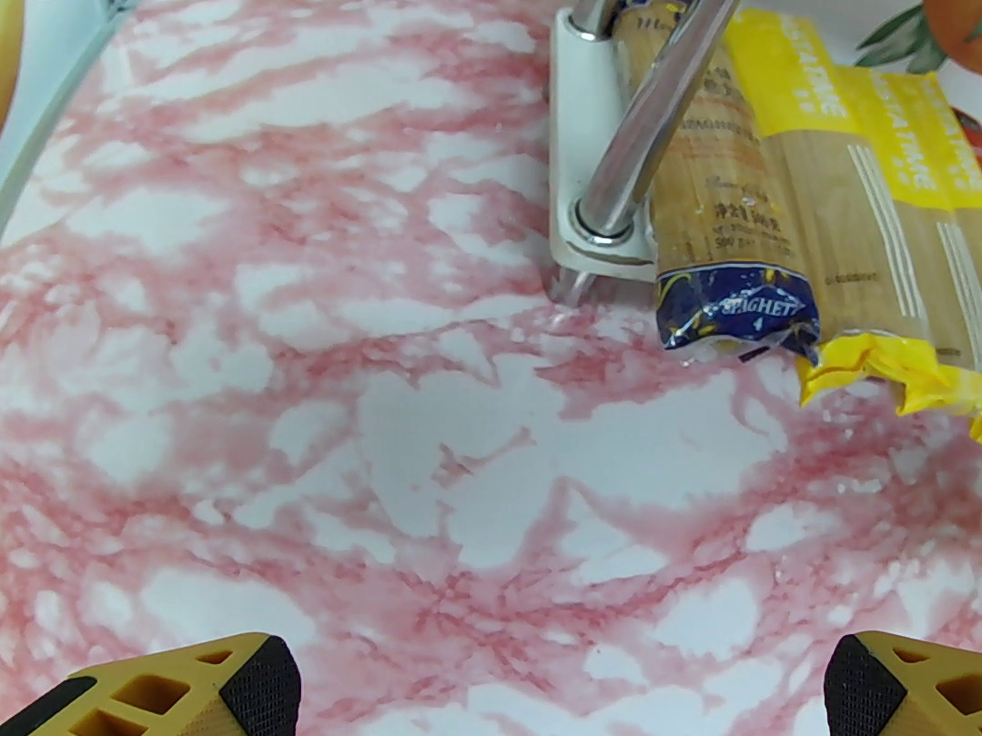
How do I get my jaws over to the dark blue-gold pack located at (721, 207)? Need all three directions. In centimetres, please. Tell me briefly.
Answer:
The move is 8.1 centimeters right, 3.4 centimeters up and 18.5 centimeters forward.
